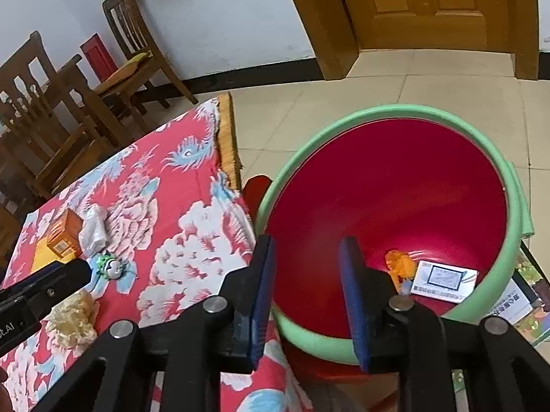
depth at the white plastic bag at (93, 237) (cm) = 30.0
